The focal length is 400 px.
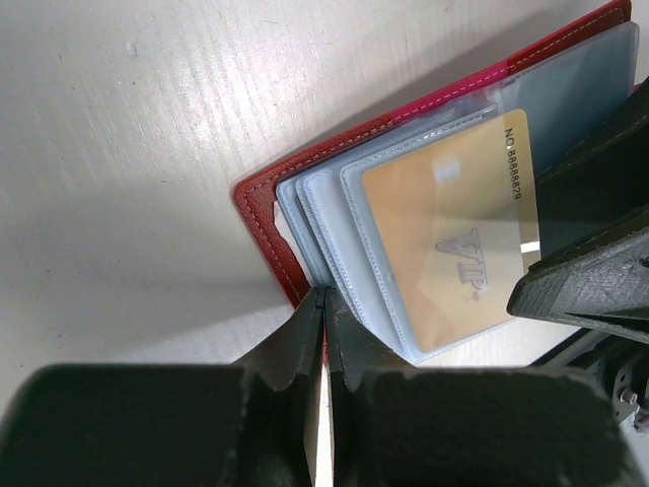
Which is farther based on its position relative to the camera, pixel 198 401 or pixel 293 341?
pixel 293 341

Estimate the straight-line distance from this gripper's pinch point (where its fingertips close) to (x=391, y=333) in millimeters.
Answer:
30

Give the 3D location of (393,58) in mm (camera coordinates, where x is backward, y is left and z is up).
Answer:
(-137, -23, 66)

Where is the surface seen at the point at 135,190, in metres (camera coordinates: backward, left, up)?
(-0.111, 0.054, 0.017)

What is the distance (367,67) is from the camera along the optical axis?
0.133 metres

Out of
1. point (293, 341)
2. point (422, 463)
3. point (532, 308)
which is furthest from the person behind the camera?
point (532, 308)

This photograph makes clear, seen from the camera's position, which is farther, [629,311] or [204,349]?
[204,349]

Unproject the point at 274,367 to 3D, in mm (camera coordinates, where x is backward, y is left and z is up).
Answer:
(-76, 10, -22)

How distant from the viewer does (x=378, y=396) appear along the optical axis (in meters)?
0.032

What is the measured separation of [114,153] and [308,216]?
5.8 cm

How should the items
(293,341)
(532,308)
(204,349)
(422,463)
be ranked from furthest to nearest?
(204,349), (532,308), (293,341), (422,463)

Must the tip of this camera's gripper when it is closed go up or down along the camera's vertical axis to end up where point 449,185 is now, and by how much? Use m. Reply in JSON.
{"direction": "up", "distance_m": 0.038}

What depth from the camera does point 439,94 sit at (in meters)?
0.136

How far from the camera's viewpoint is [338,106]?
0.435ft

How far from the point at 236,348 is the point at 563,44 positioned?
158mm

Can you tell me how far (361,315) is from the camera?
0.476 ft

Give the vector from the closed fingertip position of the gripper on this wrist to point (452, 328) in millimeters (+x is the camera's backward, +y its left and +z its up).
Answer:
(-2, -50, -13)

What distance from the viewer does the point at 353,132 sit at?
0.441 feet

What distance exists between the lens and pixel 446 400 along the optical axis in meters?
0.032

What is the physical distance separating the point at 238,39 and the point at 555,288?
11.3cm

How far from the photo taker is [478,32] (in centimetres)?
15.0

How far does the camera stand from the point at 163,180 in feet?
0.373

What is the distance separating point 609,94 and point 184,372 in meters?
0.168

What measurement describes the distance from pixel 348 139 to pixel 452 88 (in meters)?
0.040

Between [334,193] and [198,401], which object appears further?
[334,193]

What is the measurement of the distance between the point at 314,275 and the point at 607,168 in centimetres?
10.7

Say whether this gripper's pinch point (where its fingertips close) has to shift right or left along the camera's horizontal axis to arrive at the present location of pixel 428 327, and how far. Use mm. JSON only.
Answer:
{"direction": "right", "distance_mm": 40}
